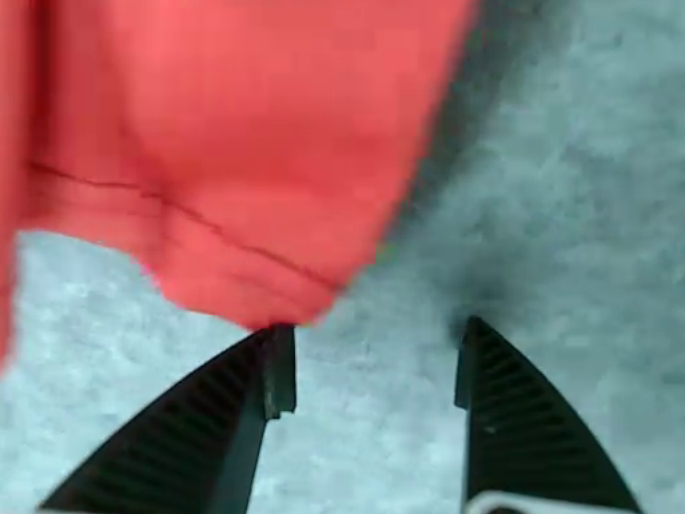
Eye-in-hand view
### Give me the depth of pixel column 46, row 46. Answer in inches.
Pixel column 46, row 46 sits about 4.2 inches away.

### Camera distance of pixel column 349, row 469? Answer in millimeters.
Estimated at 138 millimeters.

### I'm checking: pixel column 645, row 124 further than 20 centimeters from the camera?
nope

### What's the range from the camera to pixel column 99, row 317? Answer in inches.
5.2 inches or so.

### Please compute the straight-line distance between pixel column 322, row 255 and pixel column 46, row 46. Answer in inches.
2.5 inches or so.

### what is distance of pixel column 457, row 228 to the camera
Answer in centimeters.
It's roughly 11.9 centimeters from the lens.

